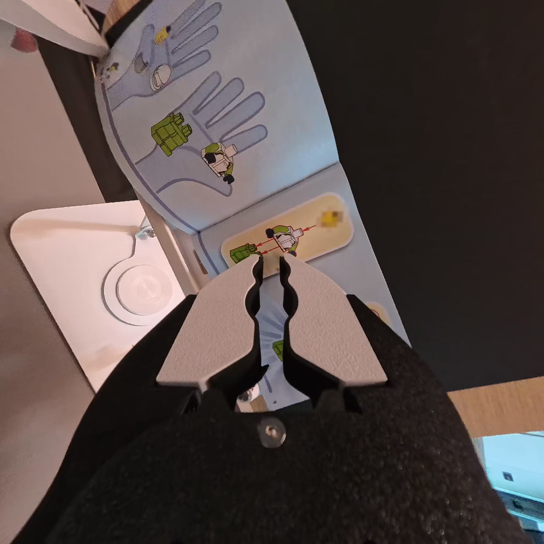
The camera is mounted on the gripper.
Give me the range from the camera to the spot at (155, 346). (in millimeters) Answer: 73 millimeters
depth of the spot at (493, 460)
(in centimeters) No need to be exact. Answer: 405 centimeters
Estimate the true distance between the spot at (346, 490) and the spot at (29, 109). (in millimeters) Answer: 402 millimeters
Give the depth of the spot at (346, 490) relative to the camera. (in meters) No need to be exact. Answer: 0.04 meters
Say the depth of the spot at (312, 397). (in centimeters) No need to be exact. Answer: 7 centimeters
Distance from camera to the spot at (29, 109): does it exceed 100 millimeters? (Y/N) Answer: Y
